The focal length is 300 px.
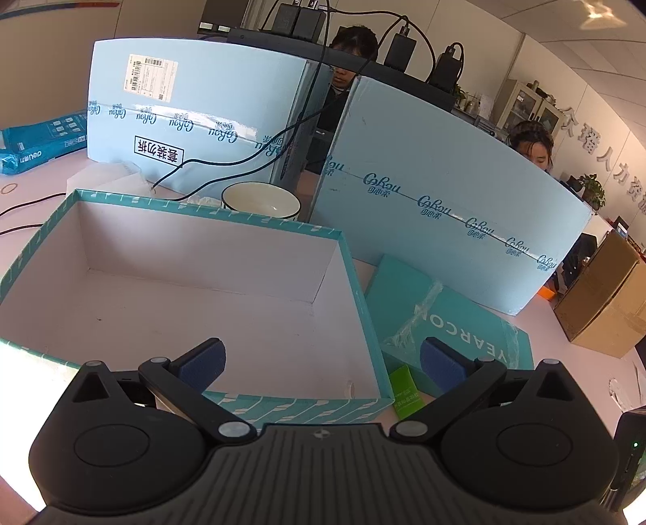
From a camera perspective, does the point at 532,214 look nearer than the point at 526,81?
Yes

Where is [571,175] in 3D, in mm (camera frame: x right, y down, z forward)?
(3373, -1284, 2876)

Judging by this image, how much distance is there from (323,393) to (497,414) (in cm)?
25.5

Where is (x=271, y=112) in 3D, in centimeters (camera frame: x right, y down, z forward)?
(-6.9, -21.6, 37.0)

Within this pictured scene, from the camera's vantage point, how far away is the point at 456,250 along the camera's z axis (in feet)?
1.48

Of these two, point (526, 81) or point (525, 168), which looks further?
point (526, 81)

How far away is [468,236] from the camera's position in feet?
1.42

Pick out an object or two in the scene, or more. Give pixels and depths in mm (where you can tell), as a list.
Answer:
- green tube (406,394): 300 mm
- white bowl (261,200): 430 mm
- open teal patterned box (351,259)
- flat teal YEARCON box (464,327): 399 mm

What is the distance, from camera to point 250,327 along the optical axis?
1.076 feet

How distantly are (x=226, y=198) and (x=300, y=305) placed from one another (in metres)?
0.17

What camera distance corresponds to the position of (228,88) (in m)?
0.36

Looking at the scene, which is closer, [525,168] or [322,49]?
[525,168]

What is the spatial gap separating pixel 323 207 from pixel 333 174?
5.5cm

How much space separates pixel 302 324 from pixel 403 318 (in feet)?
0.42

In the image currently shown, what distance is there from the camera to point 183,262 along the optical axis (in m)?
0.32

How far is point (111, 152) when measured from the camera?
0.47 metres

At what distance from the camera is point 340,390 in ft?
0.85

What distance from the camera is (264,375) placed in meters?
0.29
